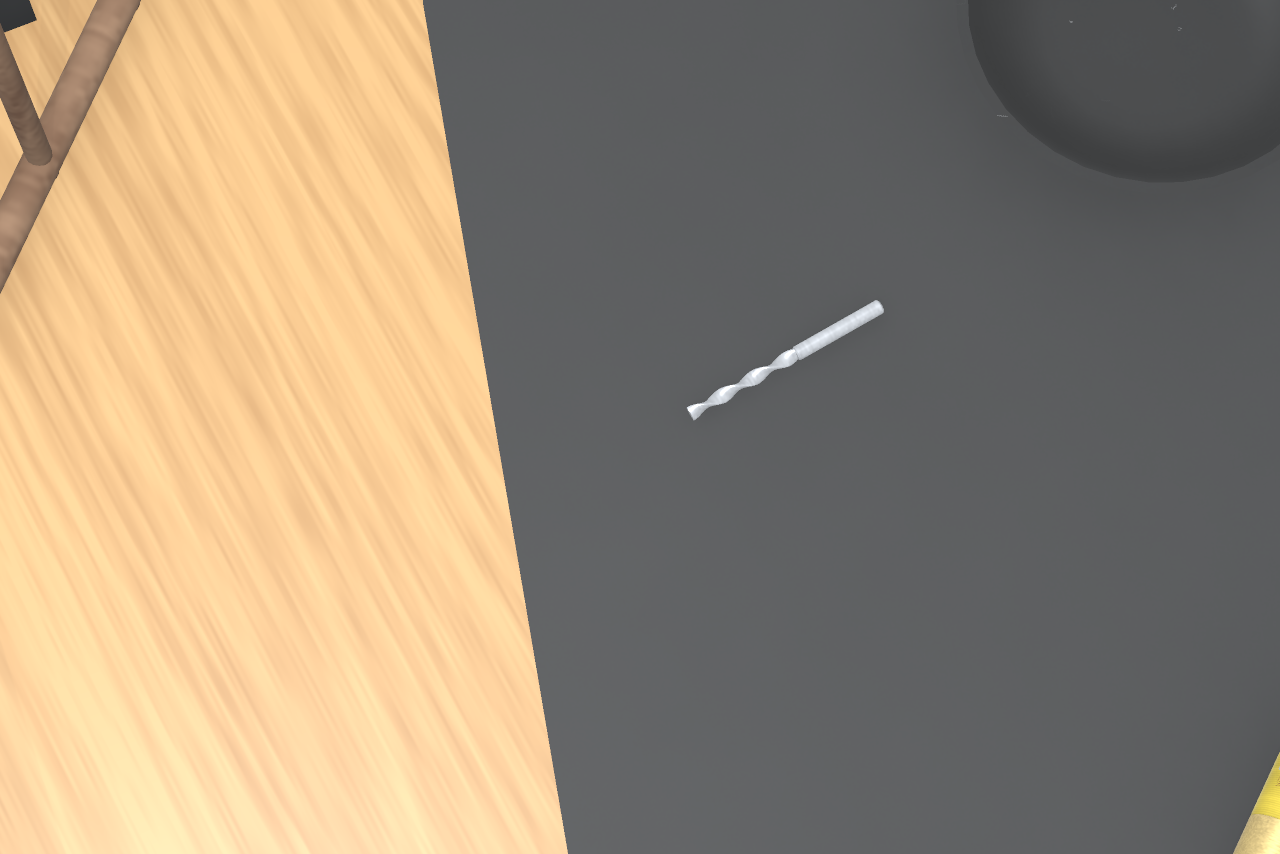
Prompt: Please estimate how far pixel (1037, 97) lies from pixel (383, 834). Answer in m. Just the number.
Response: 0.253

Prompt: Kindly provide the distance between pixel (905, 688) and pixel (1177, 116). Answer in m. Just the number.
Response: 0.168

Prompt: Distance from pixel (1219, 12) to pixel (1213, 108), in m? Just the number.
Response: 0.028

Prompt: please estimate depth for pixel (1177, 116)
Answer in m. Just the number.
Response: 0.877

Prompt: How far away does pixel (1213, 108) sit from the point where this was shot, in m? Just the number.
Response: 0.877

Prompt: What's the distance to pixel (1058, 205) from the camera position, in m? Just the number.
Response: 0.873

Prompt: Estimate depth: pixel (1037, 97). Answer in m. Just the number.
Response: 0.875

